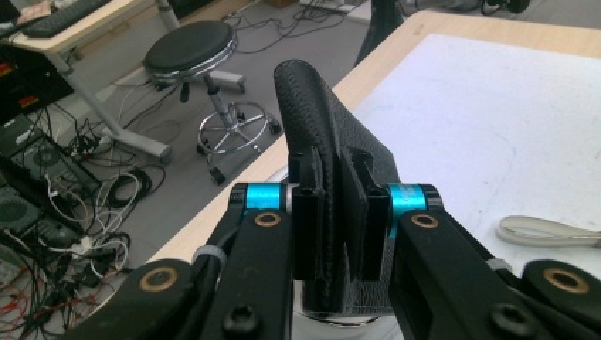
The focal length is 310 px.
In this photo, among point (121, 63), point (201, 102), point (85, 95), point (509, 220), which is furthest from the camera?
point (201, 102)

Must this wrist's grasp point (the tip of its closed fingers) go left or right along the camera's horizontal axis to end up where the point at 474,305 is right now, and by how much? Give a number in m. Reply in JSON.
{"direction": "right", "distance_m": 0.018}

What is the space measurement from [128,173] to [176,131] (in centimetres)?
32.2

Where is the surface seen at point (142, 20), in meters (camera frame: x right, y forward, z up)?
(-0.770, 1.483, 0.727)

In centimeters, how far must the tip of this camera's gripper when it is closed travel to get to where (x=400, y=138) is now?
29.8

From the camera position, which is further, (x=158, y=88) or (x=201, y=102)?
(x=158, y=88)

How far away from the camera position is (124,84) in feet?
6.78

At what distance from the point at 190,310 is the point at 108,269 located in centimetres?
131.7

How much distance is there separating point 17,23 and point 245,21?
4.657 feet

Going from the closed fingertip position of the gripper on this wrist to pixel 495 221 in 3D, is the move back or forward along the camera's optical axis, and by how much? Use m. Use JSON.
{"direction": "forward", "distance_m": 0.177}

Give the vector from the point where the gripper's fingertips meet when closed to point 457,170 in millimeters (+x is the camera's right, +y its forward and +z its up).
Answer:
(162, 223, 7)

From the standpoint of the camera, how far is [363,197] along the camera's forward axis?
3.25 inches

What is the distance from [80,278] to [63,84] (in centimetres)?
166.5

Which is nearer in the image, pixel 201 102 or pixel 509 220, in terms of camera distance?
pixel 509 220

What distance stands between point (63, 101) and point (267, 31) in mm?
1482

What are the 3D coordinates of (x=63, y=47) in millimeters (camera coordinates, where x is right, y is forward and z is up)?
(-740, 949, 382)

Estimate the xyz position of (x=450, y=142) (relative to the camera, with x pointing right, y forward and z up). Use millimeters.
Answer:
(177, 364, 33)

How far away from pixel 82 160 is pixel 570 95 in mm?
1888

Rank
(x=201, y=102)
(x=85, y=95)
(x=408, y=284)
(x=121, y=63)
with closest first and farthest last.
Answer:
(x=408, y=284)
(x=85, y=95)
(x=121, y=63)
(x=201, y=102)

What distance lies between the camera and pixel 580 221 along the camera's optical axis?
0.28 m

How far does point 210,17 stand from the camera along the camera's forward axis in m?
2.30

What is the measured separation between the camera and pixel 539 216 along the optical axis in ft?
0.94

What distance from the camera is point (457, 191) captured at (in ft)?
1.05

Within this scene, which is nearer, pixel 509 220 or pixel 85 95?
pixel 509 220

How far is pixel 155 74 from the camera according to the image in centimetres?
95.6

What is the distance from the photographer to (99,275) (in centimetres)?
111.2

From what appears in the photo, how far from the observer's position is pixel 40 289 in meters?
1.13
